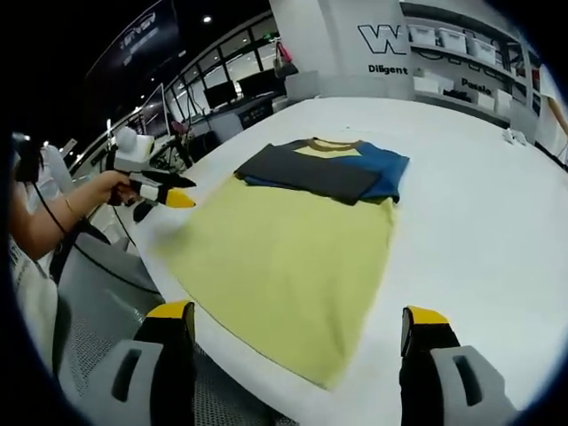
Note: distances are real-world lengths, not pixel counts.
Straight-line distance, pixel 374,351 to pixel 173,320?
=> 16.1 cm
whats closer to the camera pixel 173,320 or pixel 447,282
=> pixel 173,320
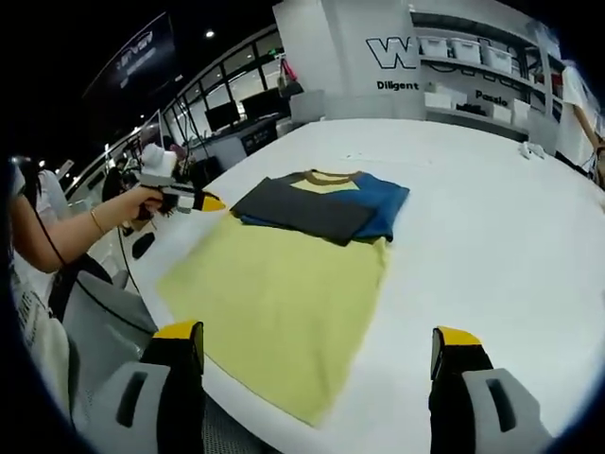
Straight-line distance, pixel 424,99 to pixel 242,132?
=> 196.5 cm
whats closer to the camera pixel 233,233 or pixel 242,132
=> pixel 233,233
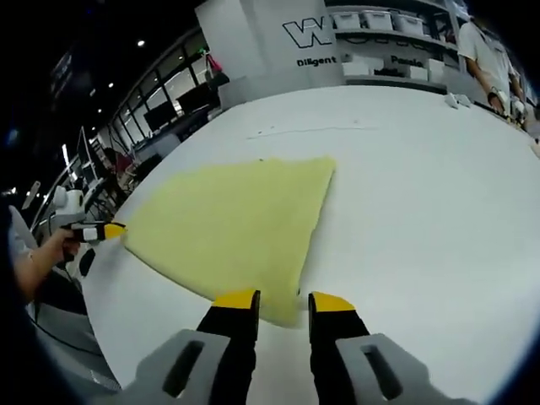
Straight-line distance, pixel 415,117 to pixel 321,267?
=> 43.9 cm
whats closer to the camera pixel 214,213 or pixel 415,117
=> pixel 214,213
